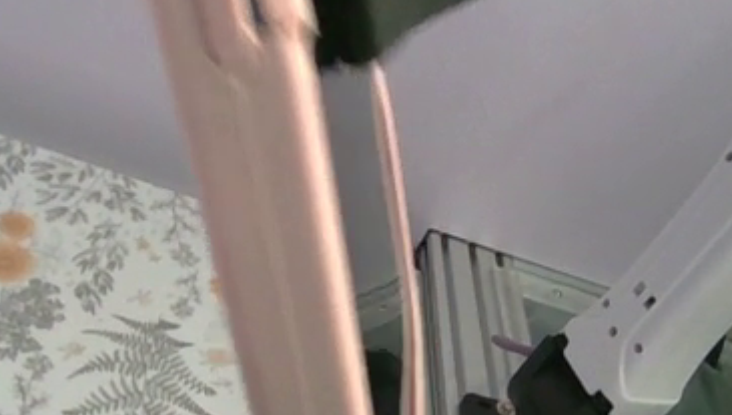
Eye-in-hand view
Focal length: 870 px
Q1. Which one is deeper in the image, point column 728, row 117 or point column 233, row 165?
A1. point column 728, row 117

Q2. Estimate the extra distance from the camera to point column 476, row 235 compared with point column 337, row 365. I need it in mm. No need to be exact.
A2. 789 millimeters

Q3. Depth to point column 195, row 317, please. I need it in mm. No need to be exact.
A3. 648 millimeters

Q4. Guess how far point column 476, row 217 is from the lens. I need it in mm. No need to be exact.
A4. 854 millimeters

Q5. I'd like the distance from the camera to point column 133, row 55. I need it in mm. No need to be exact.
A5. 747 millimeters

